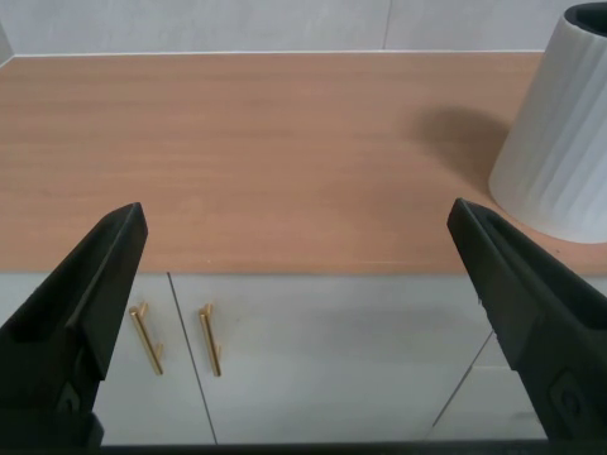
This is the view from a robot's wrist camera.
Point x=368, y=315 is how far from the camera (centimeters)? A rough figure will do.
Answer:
47 cm
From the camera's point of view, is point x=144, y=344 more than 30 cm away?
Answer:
yes
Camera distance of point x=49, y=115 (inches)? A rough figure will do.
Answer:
24 in
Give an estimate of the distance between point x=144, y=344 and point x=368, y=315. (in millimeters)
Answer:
276 mm
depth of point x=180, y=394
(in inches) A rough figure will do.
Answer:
25 in
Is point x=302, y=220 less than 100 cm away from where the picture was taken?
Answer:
yes
